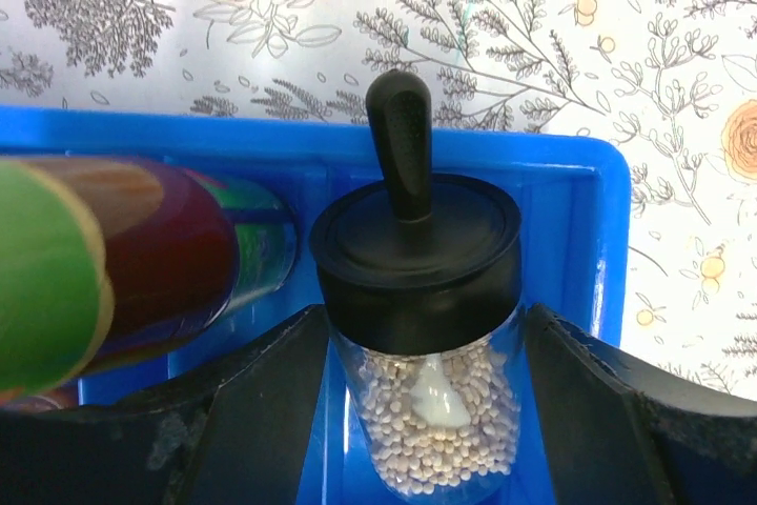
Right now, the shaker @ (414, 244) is 0.038 m from the gripper tips.
